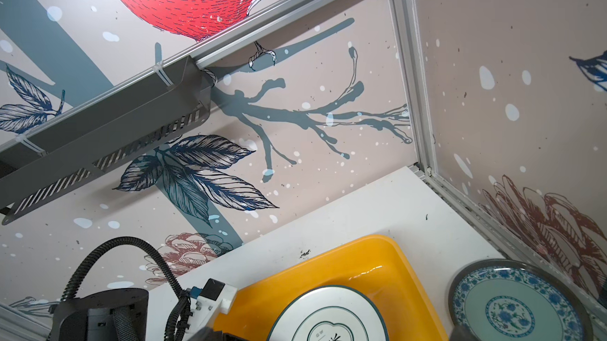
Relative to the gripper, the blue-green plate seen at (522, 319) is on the right.
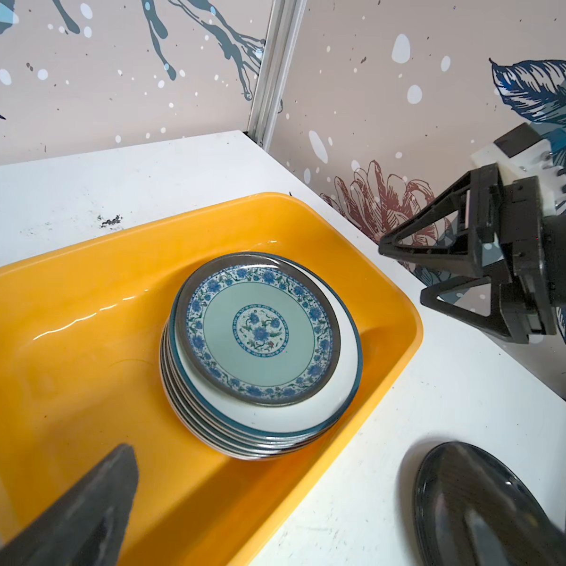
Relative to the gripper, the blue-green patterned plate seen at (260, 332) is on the left.
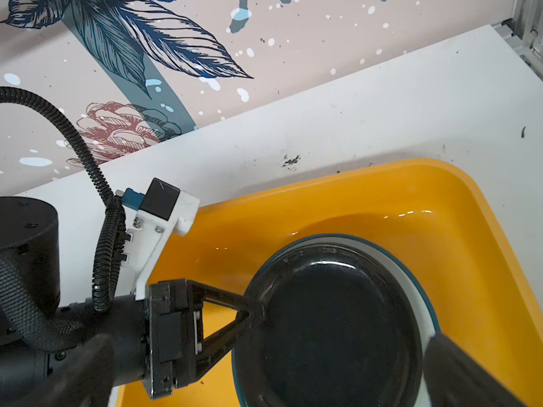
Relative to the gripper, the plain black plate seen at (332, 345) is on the right.
